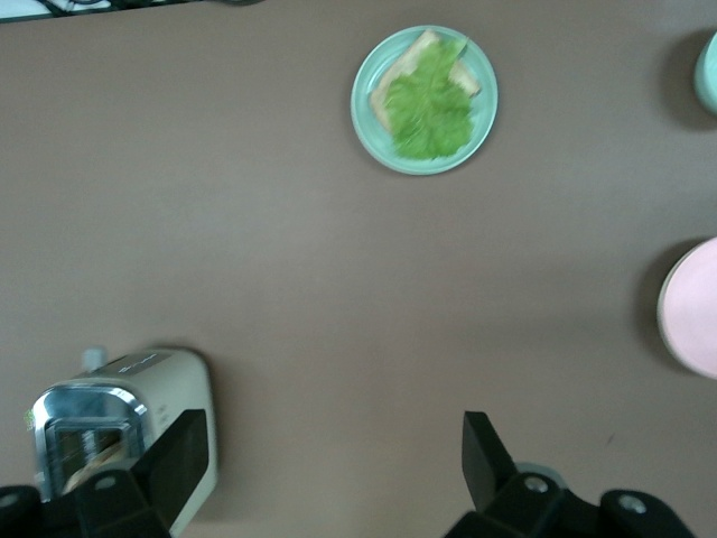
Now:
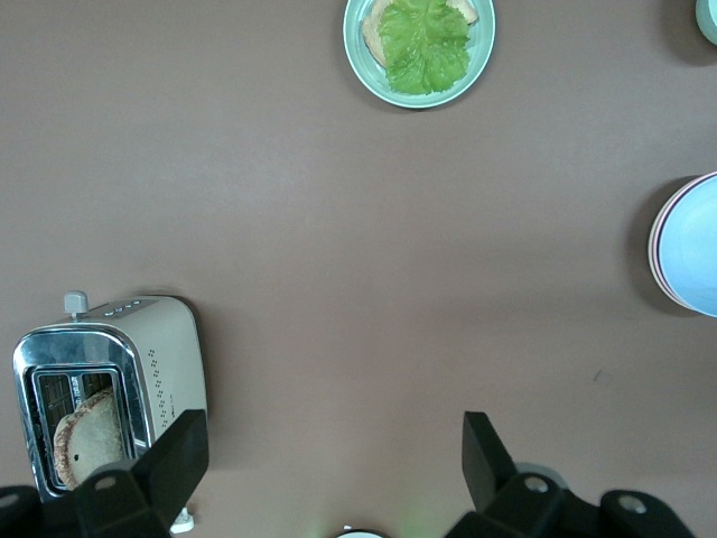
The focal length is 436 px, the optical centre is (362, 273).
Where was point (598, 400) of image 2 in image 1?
[612, 465]
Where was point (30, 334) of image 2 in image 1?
[52, 389]
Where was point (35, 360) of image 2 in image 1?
[55, 413]
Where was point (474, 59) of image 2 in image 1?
[477, 127]
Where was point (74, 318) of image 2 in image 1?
[91, 373]
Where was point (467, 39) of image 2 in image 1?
[470, 109]
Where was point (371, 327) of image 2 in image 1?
[378, 384]
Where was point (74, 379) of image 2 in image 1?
[88, 433]
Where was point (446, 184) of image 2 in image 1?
[452, 244]
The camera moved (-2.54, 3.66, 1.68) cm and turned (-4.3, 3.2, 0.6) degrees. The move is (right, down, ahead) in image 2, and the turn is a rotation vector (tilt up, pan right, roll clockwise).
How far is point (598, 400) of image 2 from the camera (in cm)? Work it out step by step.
Same point in image 1: (612, 465)
Lens distortion: small
Corrected for the turn = (612, 465) rotated by (4.3, -3.2, -0.6) degrees = (576, 420)
Disparity in x = 576 - 598 = -22 px
Pixels from centre = 576 - 362 = 214 px
Depth = (focal length * move right - pixels from centre * move ahead) / disparity = (436 * (-2.54) - 214 * 1.68) / (-22) = (-1107.44 - 359.52) / (-22) = -1466.96 / (-22) = 66.7 cm
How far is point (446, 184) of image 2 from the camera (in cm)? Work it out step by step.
Same point in image 1: (452, 244)
Lens distortion: small
Corrected for the turn = (452, 244) rotated by (4.3, -3.2, -0.6) degrees = (427, 211)
Disparity in y = 211 - 184 = 27 px
Pixels from centre = 211 - 273 = -62 px
Depth = (focal length * move down - pixels from centre * move ahead) / disparity = (436 * 3.66 - (-62) * 1.68) / 27 = (1595.76 - (-104.16)) / 27 = 1699.92 / 27 = 63.0 cm
